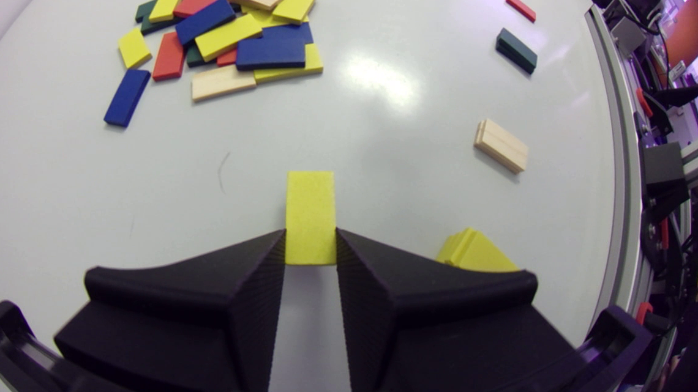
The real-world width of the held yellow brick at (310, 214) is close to 1 inch.
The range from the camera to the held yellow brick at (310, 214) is 5 inches.
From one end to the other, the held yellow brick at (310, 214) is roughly 2 inches.
